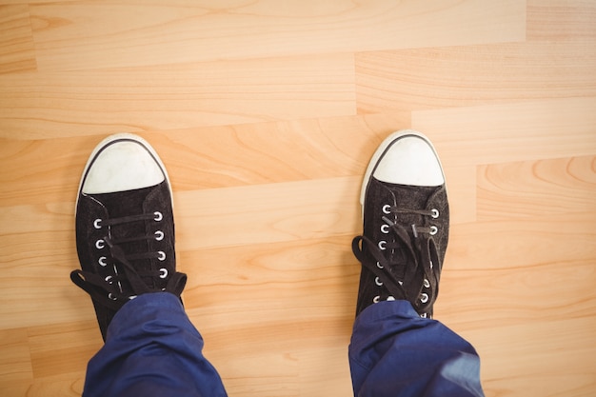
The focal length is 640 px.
With the gripper opened to 100mm, will the white rubber toe cap at column 122, row 166 fit between the fingers? Reply YES or NO.

YES

What's the black canvas shoe at column 124, row 226's width? No need to be exact.

approx. 105mm

Could you work out the distance between the black canvas shoe at column 124, row 226 and the white rubber toe cap at column 122, row 166? No need to be exact.

approx. 67mm

How far away from the viewer does the white rubber toe cap at column 122, row 166 sit? No need to be exact.

approx. 686mm

